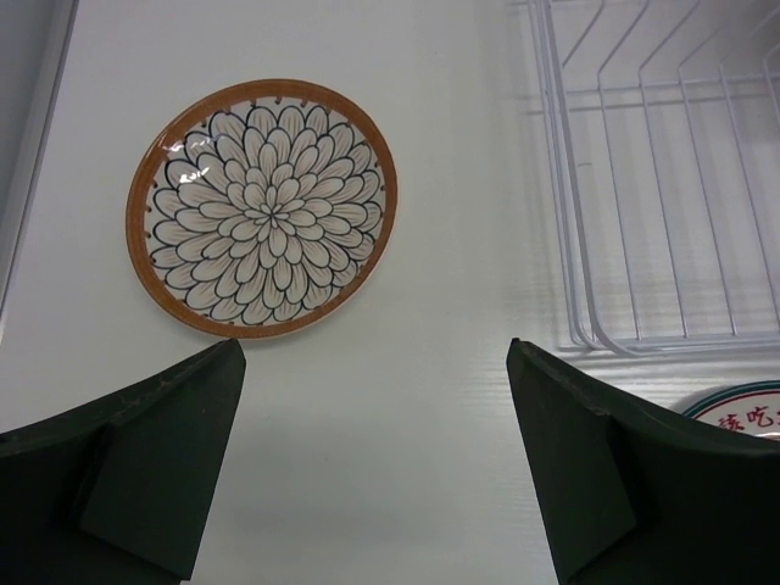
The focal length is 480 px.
side shift to align with the plate near (263, 198)	3.7 in left
viewer distance to the plate near (263, 198)	14.8 in
